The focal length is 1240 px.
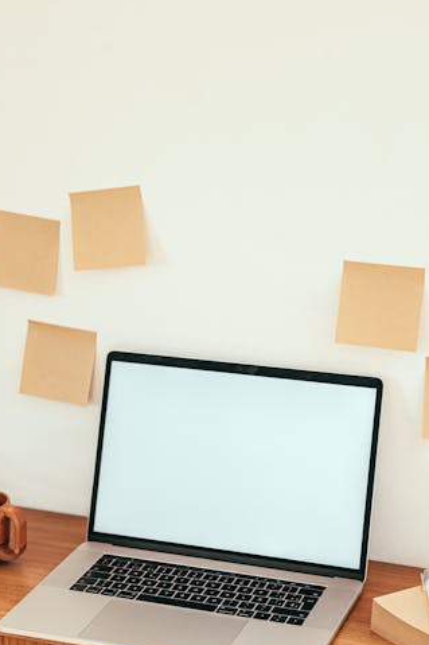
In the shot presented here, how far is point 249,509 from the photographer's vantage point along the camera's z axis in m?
1.76

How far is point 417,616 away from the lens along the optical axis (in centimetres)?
153

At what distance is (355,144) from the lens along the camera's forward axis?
5.56 ft

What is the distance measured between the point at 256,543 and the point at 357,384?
27cm

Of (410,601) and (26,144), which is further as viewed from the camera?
(26,144)

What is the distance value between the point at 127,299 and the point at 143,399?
0.50 feet

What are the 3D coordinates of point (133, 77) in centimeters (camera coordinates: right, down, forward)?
(-12, -35, 178)

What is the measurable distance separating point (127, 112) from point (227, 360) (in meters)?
0.39

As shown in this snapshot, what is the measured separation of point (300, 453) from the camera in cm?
174

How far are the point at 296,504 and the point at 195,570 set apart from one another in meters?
0.17

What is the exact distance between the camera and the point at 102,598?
164 centimetres

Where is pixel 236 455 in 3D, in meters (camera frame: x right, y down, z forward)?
(0.03, 0.19, 1.77)

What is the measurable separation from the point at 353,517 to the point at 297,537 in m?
0.08

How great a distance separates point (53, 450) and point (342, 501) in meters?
0.48

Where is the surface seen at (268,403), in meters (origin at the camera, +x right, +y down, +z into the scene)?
(0.08, 0.11, 1.76)

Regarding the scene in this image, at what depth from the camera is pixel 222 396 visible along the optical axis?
1.78 meters

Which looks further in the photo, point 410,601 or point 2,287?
point 2,287

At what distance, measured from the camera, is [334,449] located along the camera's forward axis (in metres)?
1.73

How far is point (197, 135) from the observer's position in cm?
176

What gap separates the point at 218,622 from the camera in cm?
158
